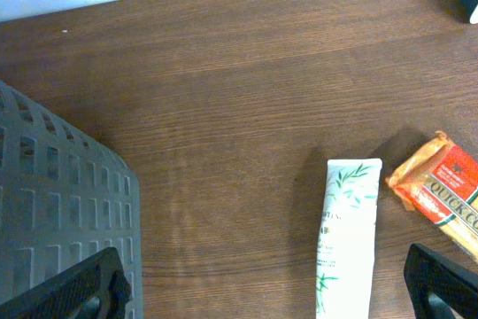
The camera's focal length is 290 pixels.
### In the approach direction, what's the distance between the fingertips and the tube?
160 mm

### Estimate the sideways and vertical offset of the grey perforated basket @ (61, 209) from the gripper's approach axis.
left: 152 mm; down: 55 mm

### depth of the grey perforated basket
213 mm

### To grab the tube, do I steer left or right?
right

